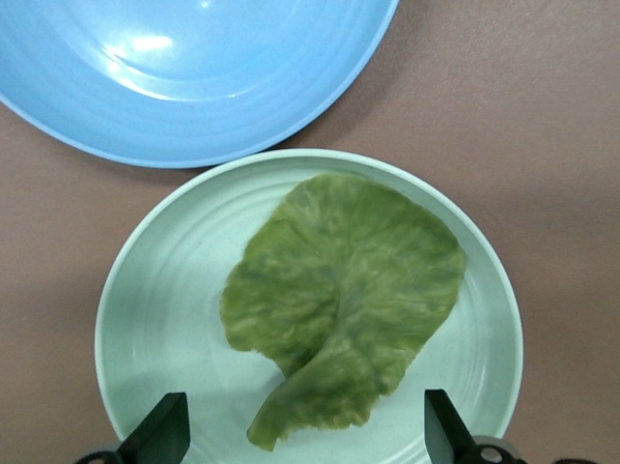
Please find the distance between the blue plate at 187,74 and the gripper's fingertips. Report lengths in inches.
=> Close to 5.9 inches.
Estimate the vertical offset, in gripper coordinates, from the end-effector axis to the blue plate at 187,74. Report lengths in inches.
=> The up/down offset of the blue plate at 187,74 from the tool axis, in the gripper's own frame, is 5.4 inches up.
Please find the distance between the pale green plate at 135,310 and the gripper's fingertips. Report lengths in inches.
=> Close to 3.7 inches.
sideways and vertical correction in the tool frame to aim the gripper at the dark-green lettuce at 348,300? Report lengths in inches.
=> Move 0.7 inches to the right and 1.2 inches up.
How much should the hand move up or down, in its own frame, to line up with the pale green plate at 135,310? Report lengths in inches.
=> The up/down move of the end effector in its own frame that lines it up with the pale green plate at 135,310 is 1.1 inches up.
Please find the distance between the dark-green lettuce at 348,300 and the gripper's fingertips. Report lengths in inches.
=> Close to 2.0 inches.
